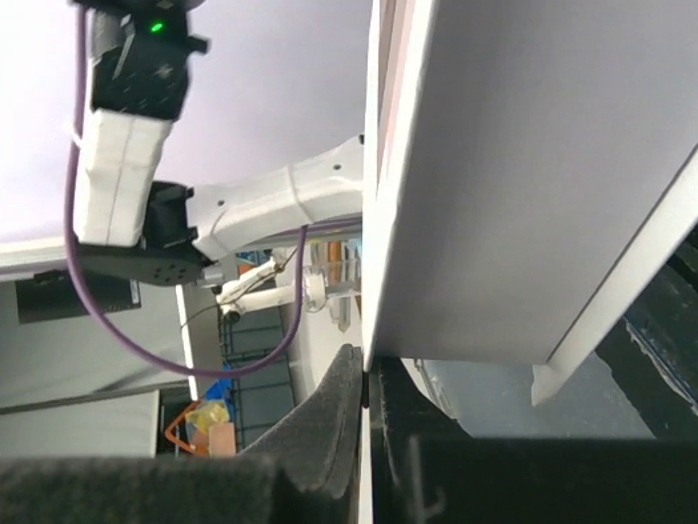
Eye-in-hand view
<question>Can you tell how far the thin cover seen at (365, 360) is from the camera? Roughly is fine.</question>
<answer>It's roughly 12 cm from the lens.</answer>
<question>What's the depth of the spot at pixel (522, 412) in this frame? Roughly is fine.</question>
<answer>It's roughly 65 cm from the lens.</answer>
<question>In three-dimensional space, how far apart are the spot at pixel (520, 308) and the thin cover seen at (365, 360)? Roughly is fine.</question>
<answer>I get 4 cm.</answer>
<question>Pick the farther one: the spot at pixel (239, 431) or the spot at pixel (117, 428).</question>
<answer>That's the spot at pixel (117, 428).</answer>
<question>Which is closer to where the photo was taken from, the spot at pixel (520, 308) or the spot at pixel (676, 199)?</question>
<answer>The spot at pixel (676, 199) is the nearer one.</answer>
